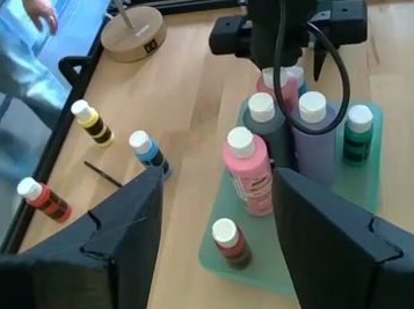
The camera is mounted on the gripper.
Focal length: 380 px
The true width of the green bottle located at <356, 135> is 0.032 metres.
